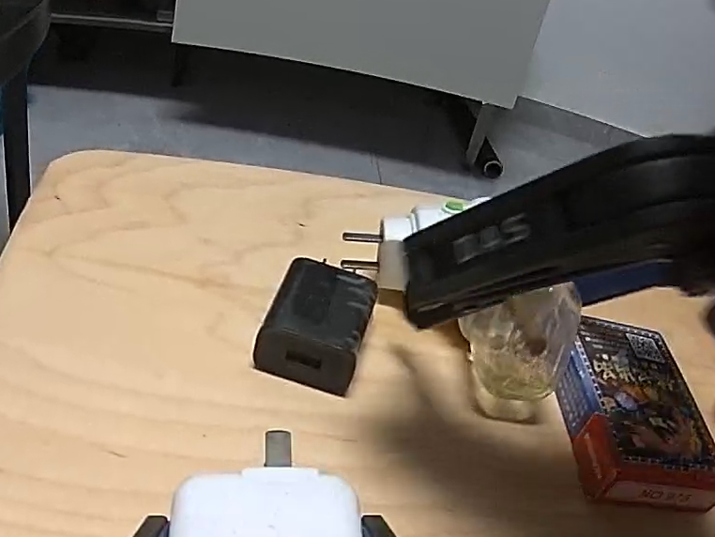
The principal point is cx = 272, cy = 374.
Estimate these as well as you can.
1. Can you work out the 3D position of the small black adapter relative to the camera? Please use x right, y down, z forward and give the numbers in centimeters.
1.7, -1.7, 23.6
